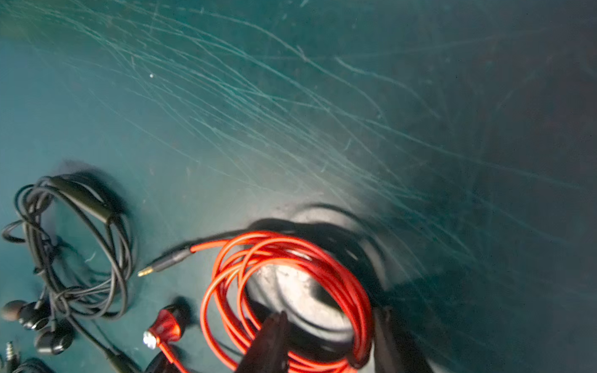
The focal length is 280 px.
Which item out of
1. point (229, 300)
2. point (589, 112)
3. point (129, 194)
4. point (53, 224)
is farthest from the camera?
point (53, 224)

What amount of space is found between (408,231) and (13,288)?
0.881 ft

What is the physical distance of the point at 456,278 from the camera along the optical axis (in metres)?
0.083

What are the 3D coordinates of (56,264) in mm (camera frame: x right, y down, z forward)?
(-143, 43, 184)

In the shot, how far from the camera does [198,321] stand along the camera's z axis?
0.138 m

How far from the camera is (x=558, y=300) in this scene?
2.83 inches

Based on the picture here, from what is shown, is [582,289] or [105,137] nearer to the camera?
[582,289]

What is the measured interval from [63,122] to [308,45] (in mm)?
140

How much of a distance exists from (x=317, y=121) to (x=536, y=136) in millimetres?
61

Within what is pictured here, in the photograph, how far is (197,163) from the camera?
0.120 meters

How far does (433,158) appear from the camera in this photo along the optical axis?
0.260ft

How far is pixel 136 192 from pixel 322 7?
0.113 metres

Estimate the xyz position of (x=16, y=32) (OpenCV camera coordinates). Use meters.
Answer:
(-0.147, -0.076, 0.159)

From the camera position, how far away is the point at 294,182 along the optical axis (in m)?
0.101

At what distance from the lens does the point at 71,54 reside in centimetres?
14.3

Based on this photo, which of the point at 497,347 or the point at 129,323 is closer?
the point at 497,347

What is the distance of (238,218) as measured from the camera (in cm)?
11.6

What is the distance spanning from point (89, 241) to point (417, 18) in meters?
0.185

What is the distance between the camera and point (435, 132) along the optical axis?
3.06 inches

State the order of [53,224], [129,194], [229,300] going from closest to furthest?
[229,300] < [129,194] < [53,224]

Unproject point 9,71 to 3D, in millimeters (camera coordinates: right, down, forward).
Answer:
(-159, -60, 169)

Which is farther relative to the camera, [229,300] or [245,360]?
[229,300]

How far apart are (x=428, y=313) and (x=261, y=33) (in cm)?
10.3
